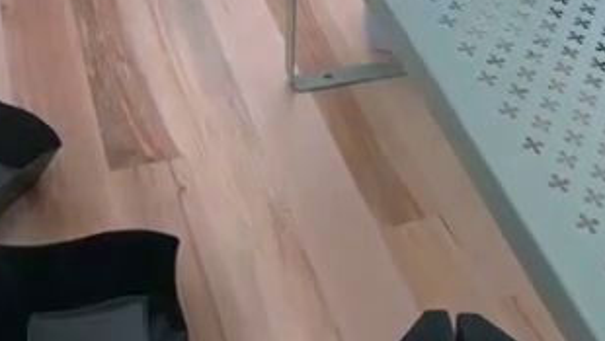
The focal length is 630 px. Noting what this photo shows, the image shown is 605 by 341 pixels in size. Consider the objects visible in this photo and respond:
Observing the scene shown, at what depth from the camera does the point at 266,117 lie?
412 millimetres

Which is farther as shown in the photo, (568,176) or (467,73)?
(467,73)

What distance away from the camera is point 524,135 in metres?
0.193

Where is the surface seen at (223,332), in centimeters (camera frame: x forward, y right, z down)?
(31.1, -3.8, 7.9)

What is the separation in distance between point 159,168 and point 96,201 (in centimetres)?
3.9

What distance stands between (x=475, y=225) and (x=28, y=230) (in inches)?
9.50

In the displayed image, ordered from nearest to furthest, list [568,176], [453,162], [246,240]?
1. [568,176]
2. [246,240]
3. [453,162]

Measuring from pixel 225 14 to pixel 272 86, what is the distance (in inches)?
3.25

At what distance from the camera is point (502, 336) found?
90 millimetres

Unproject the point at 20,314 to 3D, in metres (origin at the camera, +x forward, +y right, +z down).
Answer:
(0.302, -0.126, 0.066)

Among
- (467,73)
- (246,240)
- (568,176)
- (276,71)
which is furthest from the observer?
(276,71)

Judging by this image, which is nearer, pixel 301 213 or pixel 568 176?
pixel 568 176

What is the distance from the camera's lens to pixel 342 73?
442mm

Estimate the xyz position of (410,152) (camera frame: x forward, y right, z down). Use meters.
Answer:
(0.396, 0.069, -0.011)

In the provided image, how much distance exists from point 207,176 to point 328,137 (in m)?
0.079

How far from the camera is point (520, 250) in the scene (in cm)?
17.2

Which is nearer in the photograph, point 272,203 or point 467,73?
point 467,73

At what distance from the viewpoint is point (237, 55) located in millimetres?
452

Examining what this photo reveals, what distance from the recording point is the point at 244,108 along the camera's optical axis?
417 millimetres

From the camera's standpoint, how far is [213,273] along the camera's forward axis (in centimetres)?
33.3

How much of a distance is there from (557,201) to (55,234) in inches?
10.41

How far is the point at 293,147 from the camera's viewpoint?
39.6cm

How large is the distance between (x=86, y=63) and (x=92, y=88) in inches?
1.01
